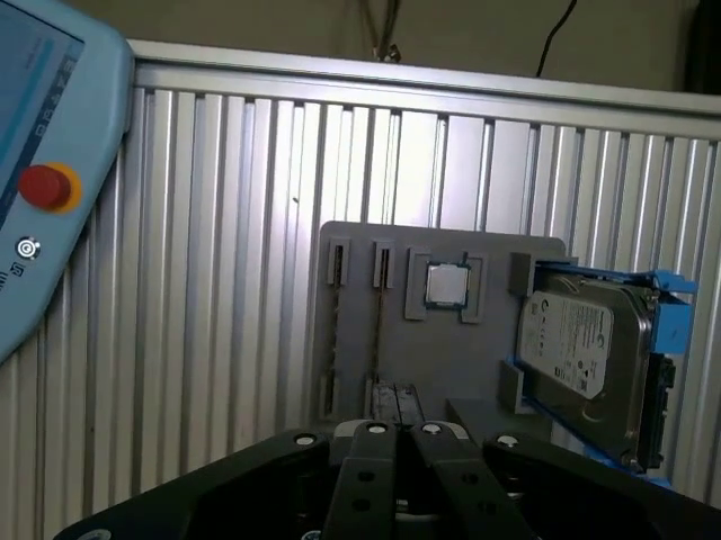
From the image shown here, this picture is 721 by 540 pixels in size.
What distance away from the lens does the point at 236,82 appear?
13.90 inches

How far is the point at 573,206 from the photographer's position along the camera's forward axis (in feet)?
1.247

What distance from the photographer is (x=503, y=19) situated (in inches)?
41.10

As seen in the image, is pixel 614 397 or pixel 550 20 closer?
pixel 614 397

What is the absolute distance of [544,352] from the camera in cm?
32.7

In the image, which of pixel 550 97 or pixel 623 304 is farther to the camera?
pixel 550 97

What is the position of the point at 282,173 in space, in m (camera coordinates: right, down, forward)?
(-0.065, -0.083, 0.364)

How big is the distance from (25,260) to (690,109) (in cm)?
54.5

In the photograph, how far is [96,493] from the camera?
380mm

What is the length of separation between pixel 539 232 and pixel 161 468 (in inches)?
15.04

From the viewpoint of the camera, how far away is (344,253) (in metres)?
0.342

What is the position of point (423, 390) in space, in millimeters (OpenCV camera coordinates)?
(52, 98, 377)

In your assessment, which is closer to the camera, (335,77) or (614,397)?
(614,397)

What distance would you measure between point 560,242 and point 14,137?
43.0 centimetres

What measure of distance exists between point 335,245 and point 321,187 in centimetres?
5.7

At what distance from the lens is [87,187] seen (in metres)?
0.325

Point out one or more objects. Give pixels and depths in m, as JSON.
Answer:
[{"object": "teach pendant", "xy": [45, 169], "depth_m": 0.303}, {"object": "grey holder tray", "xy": [350, 326], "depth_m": 0.368}, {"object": "ram", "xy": [379, 326], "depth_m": 0.365}]

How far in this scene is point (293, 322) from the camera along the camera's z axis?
374mm
